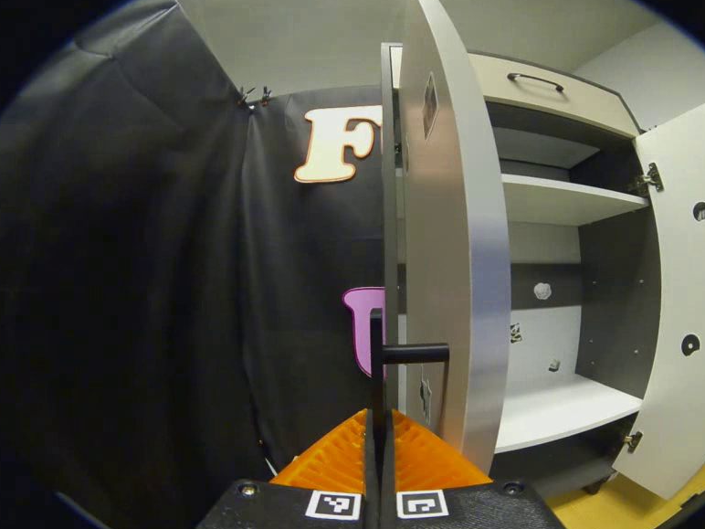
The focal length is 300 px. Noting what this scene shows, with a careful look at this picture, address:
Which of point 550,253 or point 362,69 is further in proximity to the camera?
point 362,69

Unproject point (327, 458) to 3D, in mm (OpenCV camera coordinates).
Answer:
(-11, 79, 84)

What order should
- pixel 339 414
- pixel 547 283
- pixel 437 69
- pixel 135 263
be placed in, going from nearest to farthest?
pixel 437 69 → pixel 135 263 → pixel 547 283 → pixel 339 414

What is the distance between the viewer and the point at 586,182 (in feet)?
1.673

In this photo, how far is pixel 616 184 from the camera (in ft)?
1.307

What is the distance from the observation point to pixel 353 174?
2.440 ft

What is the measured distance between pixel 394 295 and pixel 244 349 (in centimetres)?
62.7

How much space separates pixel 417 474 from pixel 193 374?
23.93 inches

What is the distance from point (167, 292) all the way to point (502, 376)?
1.840ft

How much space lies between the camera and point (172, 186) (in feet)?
1.562

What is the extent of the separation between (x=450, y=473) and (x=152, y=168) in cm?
59.0

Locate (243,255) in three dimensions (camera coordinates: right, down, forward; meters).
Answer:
(-0.308, -0.032, 0.783)

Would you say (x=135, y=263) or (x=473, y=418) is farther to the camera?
(x=135, y=263)

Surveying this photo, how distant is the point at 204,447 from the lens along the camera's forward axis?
471 millimetres

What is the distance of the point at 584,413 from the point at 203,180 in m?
0.969

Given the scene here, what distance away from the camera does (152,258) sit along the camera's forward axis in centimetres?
43.2

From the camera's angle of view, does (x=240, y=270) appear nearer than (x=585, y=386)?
No

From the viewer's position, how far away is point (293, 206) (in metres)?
0.773

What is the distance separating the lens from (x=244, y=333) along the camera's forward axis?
2.531 feet

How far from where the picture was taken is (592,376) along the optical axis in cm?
48.2

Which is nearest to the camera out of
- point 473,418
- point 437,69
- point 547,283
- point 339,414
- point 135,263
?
point 473,418

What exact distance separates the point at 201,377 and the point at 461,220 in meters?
0.658

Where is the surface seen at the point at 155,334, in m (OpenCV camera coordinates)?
(-0.358, 0.133, 0.424)
